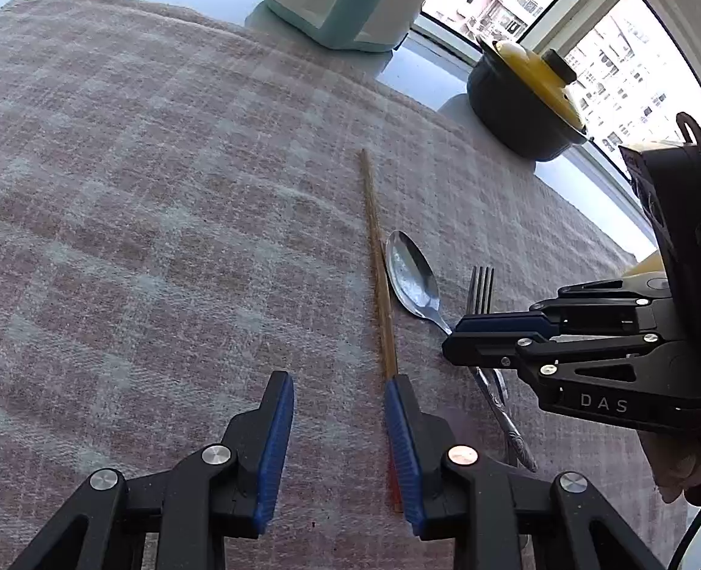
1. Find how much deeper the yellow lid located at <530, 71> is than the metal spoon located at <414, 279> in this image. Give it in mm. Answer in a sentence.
The camera's distance to the yellow lid located at <530, 71> is greater than its distance to the metal spoon located at <414, 279> by 108 mm.
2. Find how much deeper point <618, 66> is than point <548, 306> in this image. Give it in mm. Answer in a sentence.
The camera's distance to point <618, 66> is greater than its distance to point <548, 306> by 251 mm.
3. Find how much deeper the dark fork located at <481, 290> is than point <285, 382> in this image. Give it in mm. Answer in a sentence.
The camera's distance to the dark fork located at <481, 290> is greater than its distance to point <285, 382> by 120 mm.
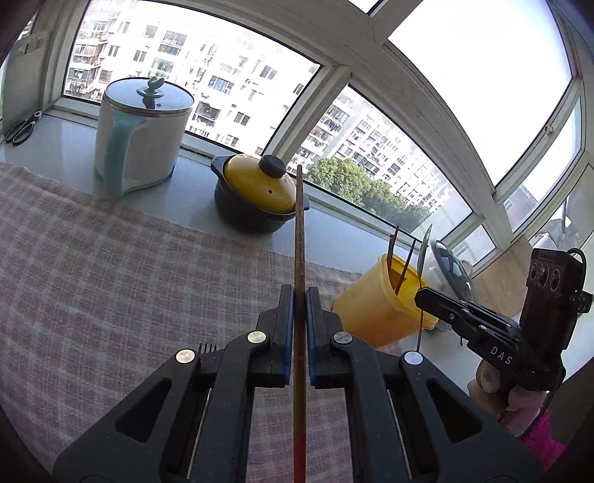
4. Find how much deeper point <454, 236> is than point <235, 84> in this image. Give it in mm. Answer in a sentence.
The camera's distance to point <454, 236> is greater than its distance to point <235, 84> by 492 mm.
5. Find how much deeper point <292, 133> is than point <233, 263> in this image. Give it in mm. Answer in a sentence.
The camera's distance to point <292, 133> is greater than its distance to point <233, 263> by 125 mm.
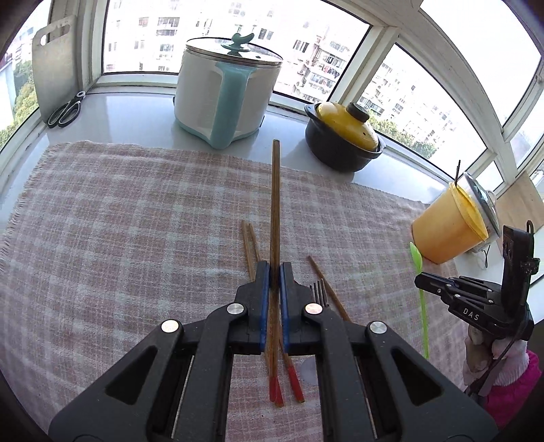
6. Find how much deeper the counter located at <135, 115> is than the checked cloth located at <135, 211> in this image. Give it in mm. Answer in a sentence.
The camera's distance to the counter located at <135, 115> is greater than its distance to the checked cloth located at <135, 211> by 92 mm.
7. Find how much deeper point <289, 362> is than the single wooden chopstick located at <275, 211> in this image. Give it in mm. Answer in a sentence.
The camera's distance to point <289, 362> is greater than its distance to the single wooden chopstick located at <275, 211> by 41 mm.
